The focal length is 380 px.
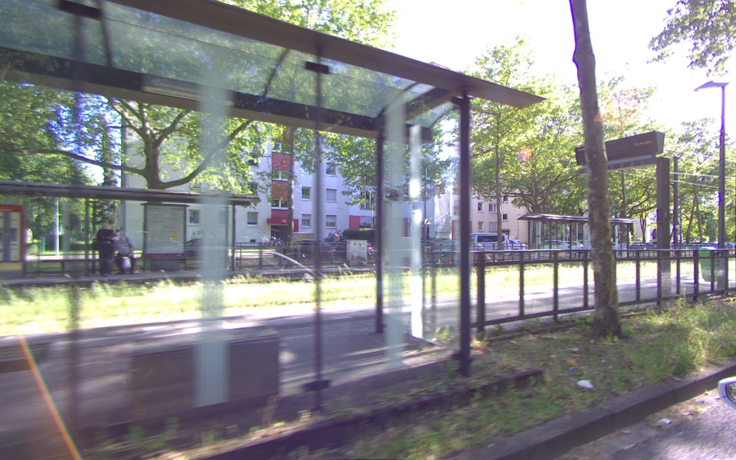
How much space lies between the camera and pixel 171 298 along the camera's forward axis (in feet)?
24.8

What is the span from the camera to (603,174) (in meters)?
4.71

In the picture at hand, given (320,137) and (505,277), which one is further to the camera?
(505,277)

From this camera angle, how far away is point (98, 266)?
1085 cm

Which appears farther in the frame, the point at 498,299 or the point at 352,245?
the point at 352,245

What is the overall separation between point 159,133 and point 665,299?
22748 millimetres

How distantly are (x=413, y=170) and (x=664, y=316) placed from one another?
448 centimetres

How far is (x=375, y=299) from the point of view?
8151mm

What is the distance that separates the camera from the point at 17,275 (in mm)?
9514

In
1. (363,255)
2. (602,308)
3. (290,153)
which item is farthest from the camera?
(363,255)

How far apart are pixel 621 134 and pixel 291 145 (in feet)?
35.5

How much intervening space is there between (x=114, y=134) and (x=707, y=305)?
25.8 m

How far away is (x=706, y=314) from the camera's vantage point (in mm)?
5811

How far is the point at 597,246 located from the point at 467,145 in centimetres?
268

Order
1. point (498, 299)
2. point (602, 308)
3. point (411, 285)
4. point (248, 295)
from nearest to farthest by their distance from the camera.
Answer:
point (411, 285) < point (602, 308) < point (498, 299) < point (248, 295)

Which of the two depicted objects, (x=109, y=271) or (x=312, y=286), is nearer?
(x=312, y=286)

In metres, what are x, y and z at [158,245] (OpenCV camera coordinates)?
(-7.36, 0.42, 13.06)

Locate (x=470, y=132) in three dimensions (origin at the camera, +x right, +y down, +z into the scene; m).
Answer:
(0.84, -0.81, 3.17)

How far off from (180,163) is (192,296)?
28.9 meters

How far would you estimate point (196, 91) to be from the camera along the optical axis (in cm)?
221

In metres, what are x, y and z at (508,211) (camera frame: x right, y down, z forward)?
(21.01, -3.18, 57.80)

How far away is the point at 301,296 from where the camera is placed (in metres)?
8.32

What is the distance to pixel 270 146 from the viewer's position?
37737 mm
